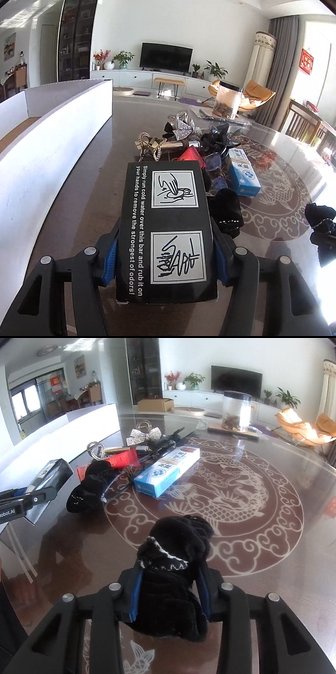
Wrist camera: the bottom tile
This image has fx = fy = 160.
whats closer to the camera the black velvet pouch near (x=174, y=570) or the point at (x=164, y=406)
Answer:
the black velvet pouch near (x=174, y=570)
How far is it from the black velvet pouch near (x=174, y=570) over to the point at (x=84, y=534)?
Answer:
roughly 16.0 centimeters
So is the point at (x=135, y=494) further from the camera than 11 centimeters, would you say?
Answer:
yes
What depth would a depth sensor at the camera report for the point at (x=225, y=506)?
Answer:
roughly 22.1 centimeters
